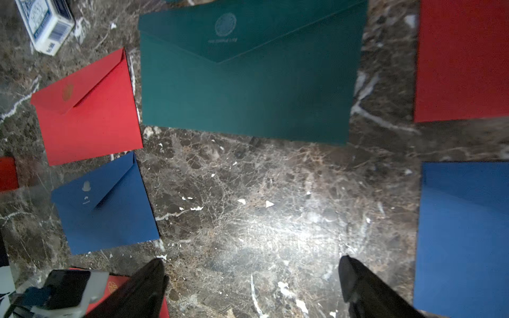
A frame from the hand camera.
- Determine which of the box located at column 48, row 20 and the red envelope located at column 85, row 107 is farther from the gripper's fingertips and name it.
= box
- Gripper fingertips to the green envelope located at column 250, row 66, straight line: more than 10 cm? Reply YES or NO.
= YES
